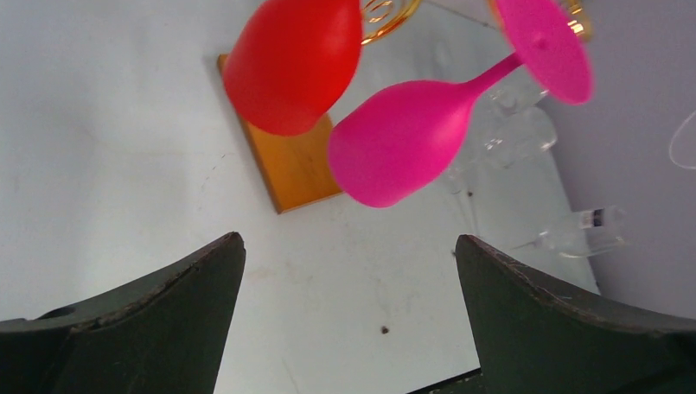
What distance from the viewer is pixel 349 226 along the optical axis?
495mm

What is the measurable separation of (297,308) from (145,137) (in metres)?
0.25

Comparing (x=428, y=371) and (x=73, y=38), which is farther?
(x=428, y=371)

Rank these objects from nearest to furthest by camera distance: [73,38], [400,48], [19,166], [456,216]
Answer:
1. [19,166]
2. [73,38]
3. [456,216]
4. [400,48]

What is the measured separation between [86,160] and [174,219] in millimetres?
100

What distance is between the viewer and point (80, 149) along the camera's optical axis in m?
0.37

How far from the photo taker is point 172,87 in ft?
1.42

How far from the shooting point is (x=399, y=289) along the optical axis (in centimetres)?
50.2

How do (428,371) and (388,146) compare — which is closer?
(388,146)

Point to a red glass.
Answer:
(290, 59)

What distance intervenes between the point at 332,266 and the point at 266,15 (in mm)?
313

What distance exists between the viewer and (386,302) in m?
0.48

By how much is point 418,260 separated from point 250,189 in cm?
25.8

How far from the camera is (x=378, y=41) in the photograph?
25.79 inches

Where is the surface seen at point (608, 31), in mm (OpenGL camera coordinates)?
(580, 369, -811)

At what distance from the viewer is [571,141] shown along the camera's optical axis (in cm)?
87.6

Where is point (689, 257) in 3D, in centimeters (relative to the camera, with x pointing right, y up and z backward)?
(65.0, -11.6, -69.1)

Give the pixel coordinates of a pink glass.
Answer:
(399, 154)

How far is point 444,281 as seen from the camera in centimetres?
54.9
